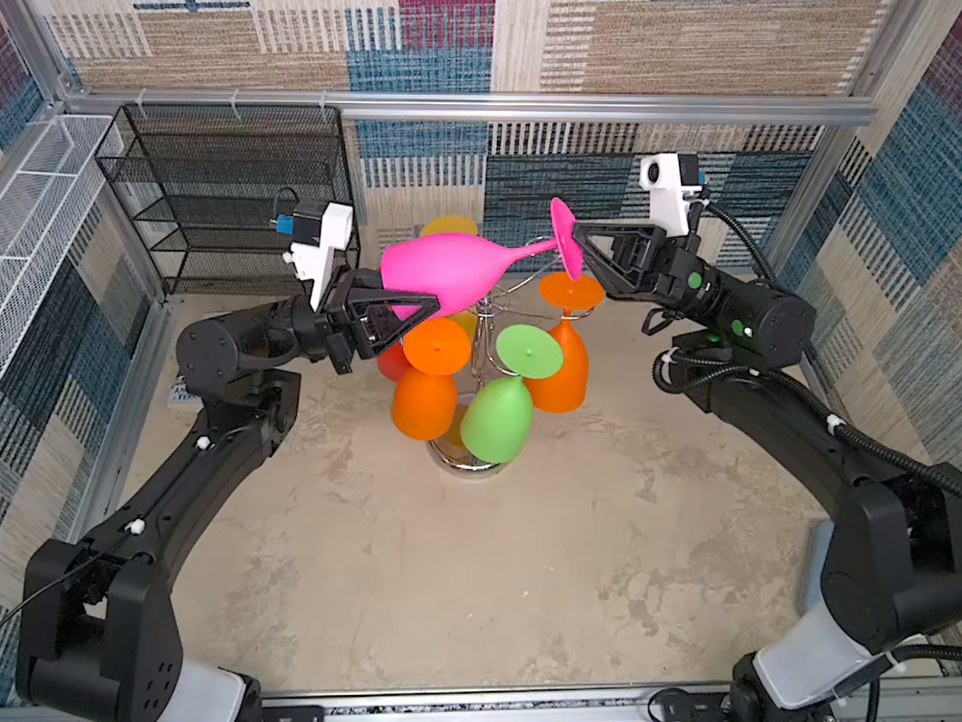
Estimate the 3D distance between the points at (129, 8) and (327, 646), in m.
0.89
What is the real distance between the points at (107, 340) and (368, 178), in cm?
53.0
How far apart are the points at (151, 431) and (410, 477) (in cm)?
43.3
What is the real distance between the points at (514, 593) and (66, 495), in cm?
68.0
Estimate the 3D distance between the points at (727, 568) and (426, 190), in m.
0.76
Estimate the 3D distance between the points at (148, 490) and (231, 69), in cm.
67.9
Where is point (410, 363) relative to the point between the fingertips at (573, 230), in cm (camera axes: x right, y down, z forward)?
-15.5, 12.7, 8.9
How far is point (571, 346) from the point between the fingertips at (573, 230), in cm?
23.3
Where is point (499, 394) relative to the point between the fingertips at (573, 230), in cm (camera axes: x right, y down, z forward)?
-5.4, 16.6, 15.9
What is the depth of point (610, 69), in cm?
95.9
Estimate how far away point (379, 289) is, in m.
0.58
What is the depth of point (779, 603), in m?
0.85
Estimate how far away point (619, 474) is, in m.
0.97
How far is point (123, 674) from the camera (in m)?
0.42
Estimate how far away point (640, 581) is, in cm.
86.9
